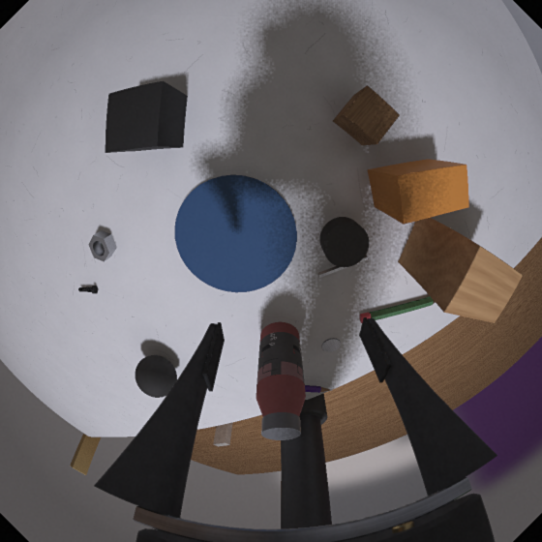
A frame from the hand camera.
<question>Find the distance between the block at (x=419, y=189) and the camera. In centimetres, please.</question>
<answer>11 centimetres.</answer>
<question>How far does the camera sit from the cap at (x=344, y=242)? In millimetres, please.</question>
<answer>167 millimetres.</answer>
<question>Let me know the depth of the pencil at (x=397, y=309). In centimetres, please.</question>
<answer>21 centimetres.</answer>
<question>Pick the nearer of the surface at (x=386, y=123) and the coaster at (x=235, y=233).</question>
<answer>The surface at (x=386, y=123).</answer>
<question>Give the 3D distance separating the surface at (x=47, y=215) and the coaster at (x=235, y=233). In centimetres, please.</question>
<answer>24 centimetres.</answer>
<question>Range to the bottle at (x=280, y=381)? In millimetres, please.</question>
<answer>163 millimetres.</answer>
